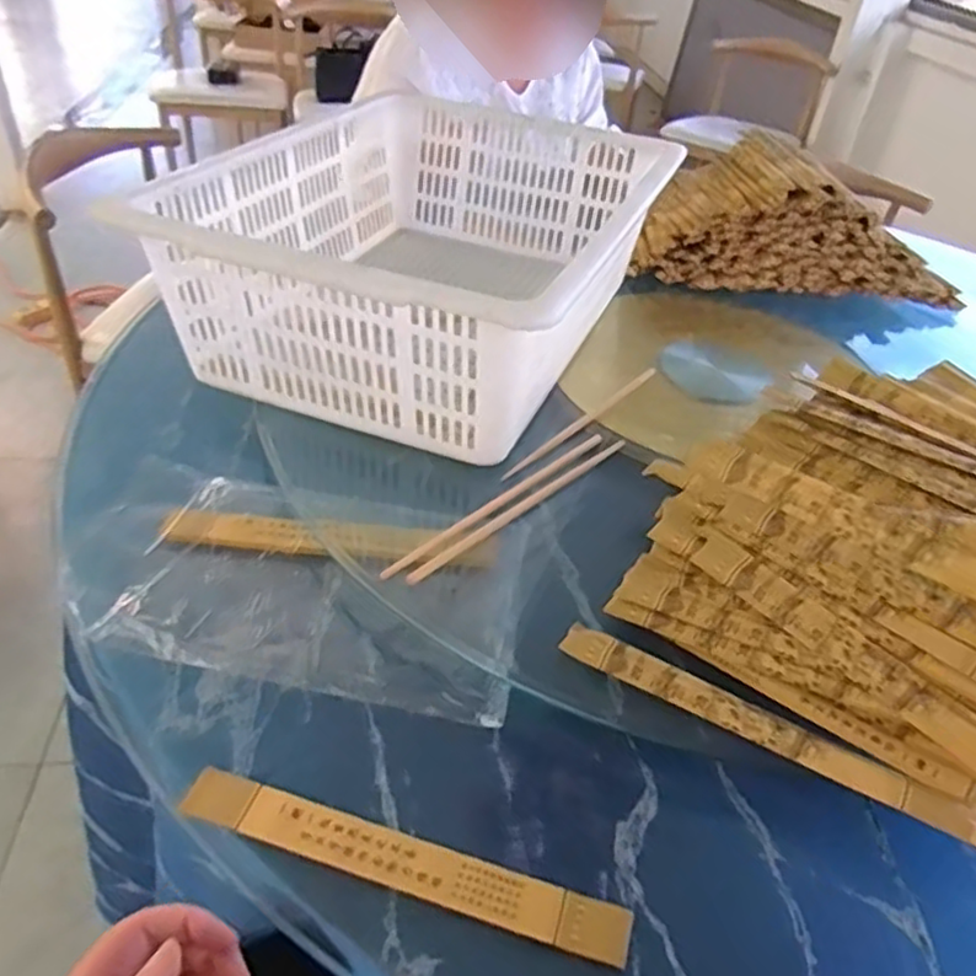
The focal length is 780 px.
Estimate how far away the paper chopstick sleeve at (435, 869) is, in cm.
43.7
